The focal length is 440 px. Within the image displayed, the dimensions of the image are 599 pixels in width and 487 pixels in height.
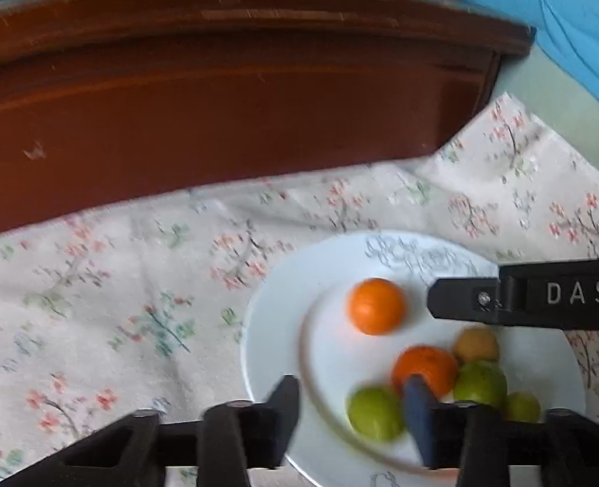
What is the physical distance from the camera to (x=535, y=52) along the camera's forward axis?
1.066 feet

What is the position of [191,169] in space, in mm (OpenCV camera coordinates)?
(-79, -54, 308)

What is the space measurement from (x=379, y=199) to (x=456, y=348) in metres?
0.164

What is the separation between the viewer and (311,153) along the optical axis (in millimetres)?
342

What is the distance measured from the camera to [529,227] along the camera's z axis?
337mm

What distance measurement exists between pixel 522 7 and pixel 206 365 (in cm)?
39.3

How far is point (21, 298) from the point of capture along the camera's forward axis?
239mm

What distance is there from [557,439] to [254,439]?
0.227 feet

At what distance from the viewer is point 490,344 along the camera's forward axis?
21.8cm

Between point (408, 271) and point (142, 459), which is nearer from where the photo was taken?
point (142, 459)

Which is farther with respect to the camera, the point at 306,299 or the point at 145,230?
the point at 145,230

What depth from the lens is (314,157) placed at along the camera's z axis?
0.345m

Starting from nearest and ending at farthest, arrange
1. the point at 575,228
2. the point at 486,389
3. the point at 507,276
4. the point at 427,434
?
the point at 427,434
the point at 507,276
the point at 486,389
the point at 575,228

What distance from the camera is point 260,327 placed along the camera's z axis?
0.228m

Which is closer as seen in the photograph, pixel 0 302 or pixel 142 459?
pixel 142 459

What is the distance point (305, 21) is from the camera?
0.248 m

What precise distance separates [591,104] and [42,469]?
38.7 centimetres

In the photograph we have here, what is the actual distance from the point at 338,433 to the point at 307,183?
0.213m

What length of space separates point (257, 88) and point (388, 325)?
0.583 ft

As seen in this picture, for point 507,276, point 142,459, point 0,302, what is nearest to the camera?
point 142,459

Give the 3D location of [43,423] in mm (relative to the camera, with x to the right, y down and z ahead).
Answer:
(-135, 87, 182)

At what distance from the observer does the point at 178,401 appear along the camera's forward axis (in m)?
0.204

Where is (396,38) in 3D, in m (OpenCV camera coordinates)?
(0.067, -0.154, 0.294)
